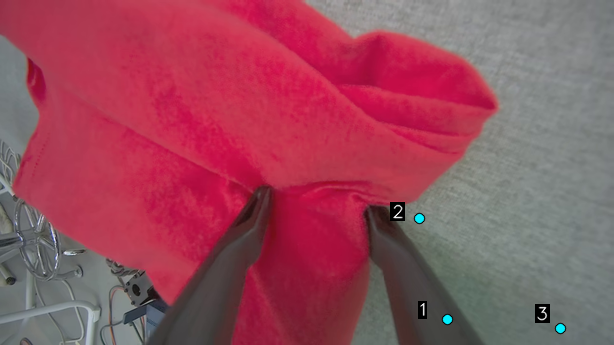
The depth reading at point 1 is 6 centimeters.
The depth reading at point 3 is 7 centimeters.
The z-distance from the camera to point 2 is 8 centimeters.
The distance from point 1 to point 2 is 3 centimeters.
